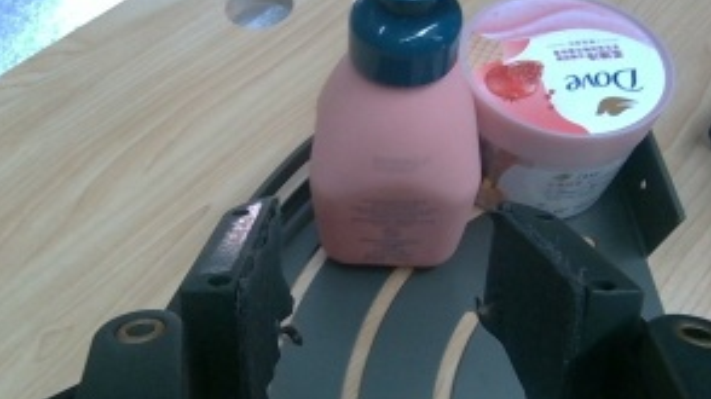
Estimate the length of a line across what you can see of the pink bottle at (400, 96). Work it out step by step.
Actual span ≈ 5.6 cm
Opposite edges: (325, 84), (473, 109)
Apparent span = √((473 - 325)² + (109 - 84)²) = 150 px
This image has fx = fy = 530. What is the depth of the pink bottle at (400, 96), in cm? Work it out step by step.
Depth = focal length × actual span / apparent span = 530 × 5.6 / 150 = 19.8 cm
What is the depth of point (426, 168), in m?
0.19
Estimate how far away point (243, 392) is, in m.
0.08
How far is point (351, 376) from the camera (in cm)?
24.0
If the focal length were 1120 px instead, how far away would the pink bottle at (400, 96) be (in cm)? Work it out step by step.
Depth = focal length × actual span / apparent span = 1120 × 5.6 / 150 = 41.8 cm
